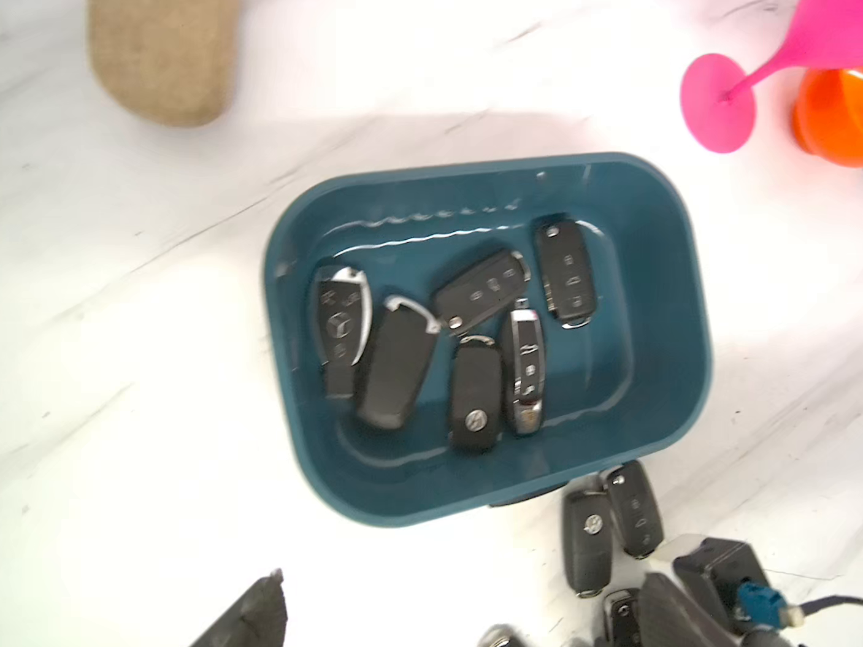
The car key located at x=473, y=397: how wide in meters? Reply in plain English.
I'd say 0.034 metres.
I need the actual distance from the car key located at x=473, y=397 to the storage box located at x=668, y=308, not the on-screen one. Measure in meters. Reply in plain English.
Estimated: 0.137 metres.
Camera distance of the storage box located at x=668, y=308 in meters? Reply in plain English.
Somewhere near 0.266 metres.
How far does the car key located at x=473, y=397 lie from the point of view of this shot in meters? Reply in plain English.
0.261 metres, roughly.
